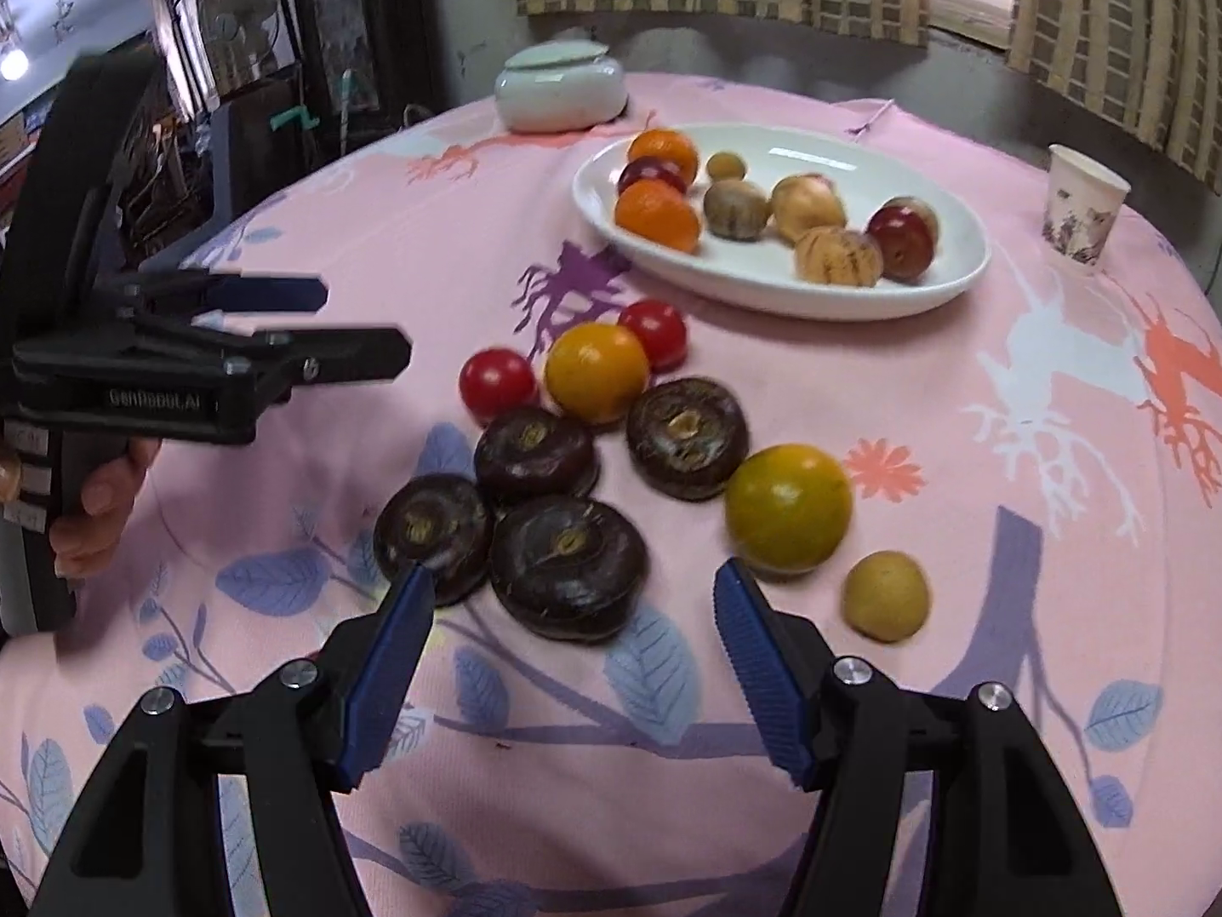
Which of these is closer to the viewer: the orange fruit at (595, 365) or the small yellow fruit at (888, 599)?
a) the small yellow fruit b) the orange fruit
a)

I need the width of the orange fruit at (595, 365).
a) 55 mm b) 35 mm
b)

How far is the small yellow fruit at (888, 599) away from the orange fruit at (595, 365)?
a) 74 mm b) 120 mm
b)

